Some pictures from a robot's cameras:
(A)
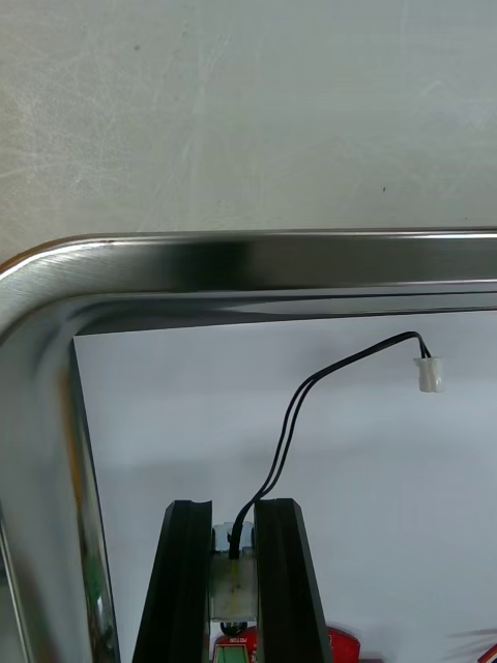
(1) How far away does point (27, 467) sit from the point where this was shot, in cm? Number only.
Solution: 10.0
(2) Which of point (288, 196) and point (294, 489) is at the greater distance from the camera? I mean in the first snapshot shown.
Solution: point (294, 489)
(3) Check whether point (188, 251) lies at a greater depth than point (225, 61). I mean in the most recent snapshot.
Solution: Nope.
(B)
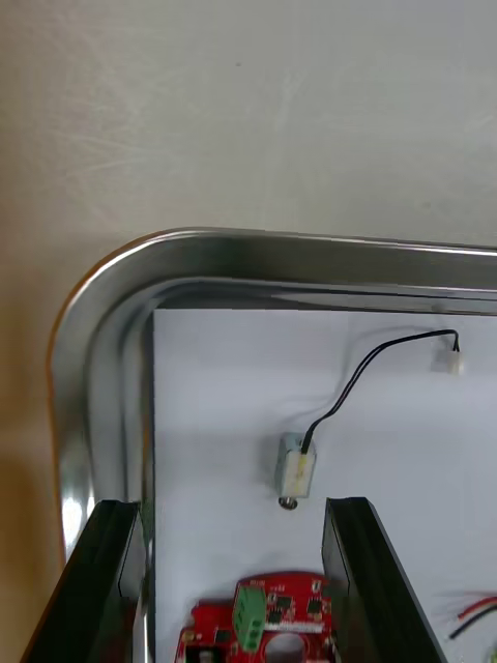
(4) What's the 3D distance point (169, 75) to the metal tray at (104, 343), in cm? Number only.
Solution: 7.7
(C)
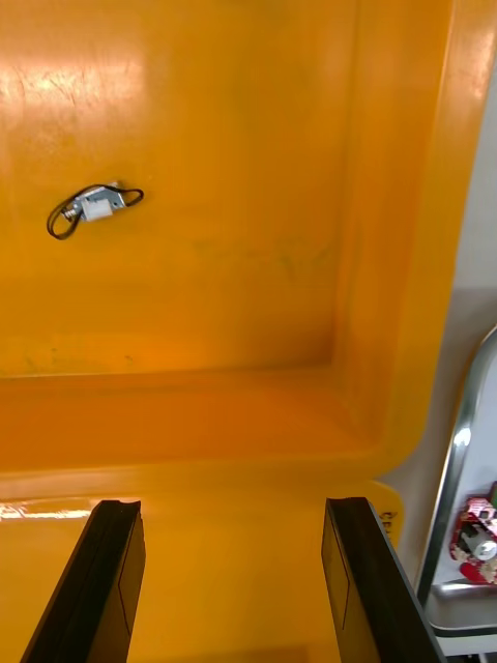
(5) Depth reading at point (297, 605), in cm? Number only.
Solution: 30.9
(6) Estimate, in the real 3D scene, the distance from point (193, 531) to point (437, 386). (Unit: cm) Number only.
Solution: 18.1
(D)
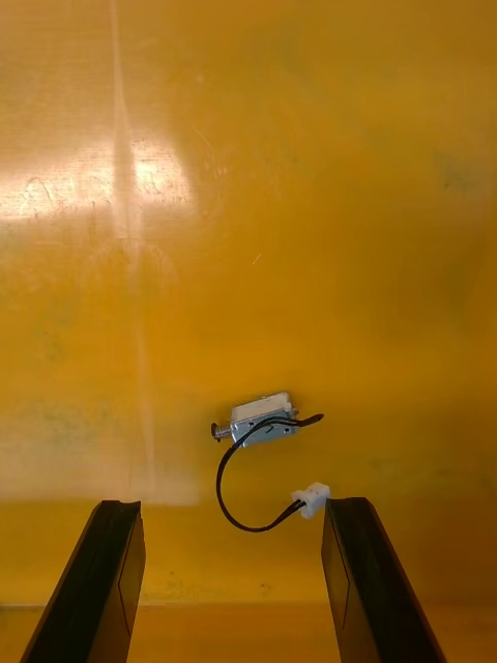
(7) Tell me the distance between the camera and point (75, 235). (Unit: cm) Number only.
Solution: 12.4
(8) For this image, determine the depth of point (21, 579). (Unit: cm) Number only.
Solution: 16.4
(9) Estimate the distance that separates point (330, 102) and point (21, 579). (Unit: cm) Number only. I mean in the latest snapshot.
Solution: 20.8
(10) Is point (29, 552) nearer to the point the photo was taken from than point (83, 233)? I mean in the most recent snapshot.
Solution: Nope.
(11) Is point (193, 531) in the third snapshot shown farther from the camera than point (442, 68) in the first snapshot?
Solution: Yep.
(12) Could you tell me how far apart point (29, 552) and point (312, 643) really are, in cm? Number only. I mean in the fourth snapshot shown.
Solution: 11.6
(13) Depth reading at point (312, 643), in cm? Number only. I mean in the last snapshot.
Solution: 15.5
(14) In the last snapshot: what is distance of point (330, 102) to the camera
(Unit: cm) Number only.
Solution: 11.3
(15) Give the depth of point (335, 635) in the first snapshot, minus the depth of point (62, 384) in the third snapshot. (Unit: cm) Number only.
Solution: -6.7
